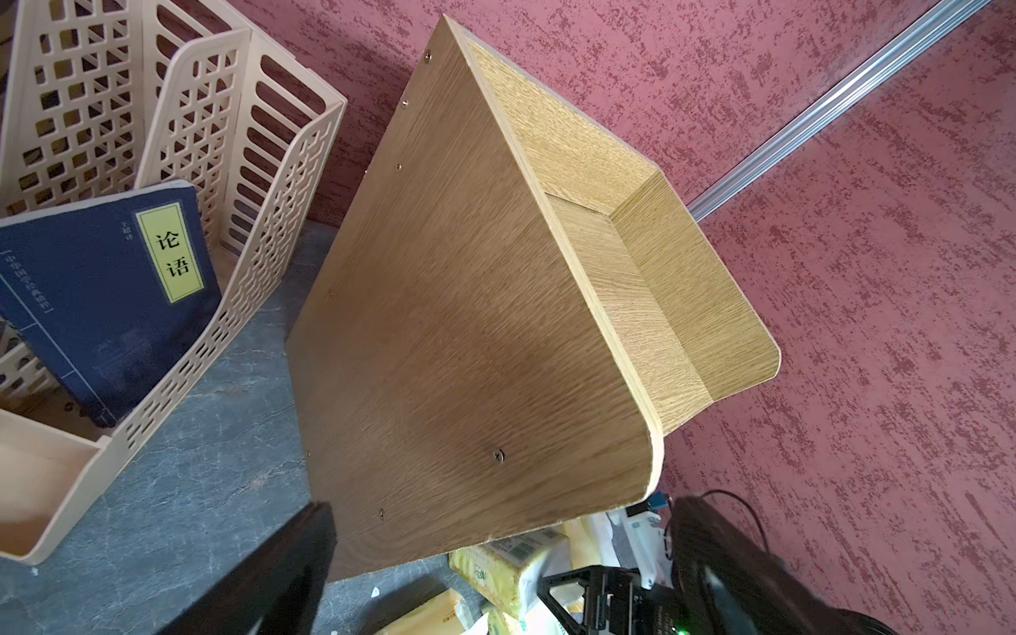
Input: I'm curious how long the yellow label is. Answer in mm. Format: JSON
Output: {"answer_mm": 86}
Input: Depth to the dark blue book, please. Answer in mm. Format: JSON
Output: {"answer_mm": 282}
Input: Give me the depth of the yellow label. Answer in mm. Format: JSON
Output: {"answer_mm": 314}
